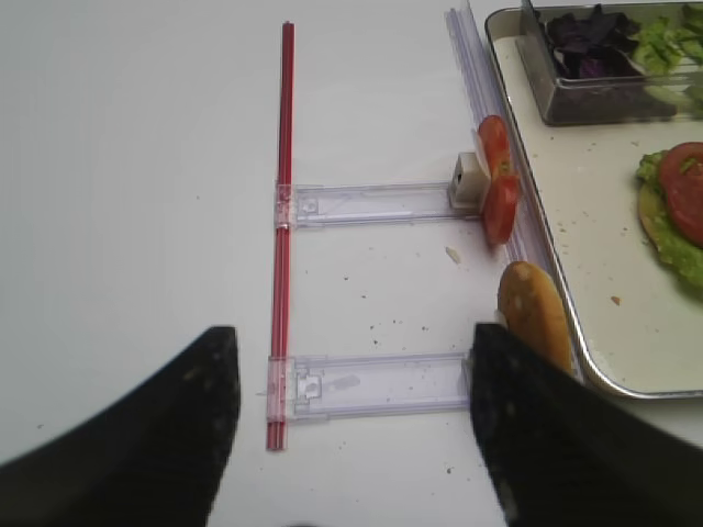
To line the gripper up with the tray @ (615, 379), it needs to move 16.2 cm to the right.
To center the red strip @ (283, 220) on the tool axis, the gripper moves 5.0 cm to the left and 6.4 cm down.
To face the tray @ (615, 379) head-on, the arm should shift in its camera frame down.
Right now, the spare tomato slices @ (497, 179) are 26.1 cm from the gripper tips.
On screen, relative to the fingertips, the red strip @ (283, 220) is higher.
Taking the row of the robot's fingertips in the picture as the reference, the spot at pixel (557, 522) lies below it.
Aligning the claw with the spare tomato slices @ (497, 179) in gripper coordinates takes 9.7 cm to the right and 2.4 cm down.
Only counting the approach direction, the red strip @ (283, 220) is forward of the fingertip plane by 27.7 cm.
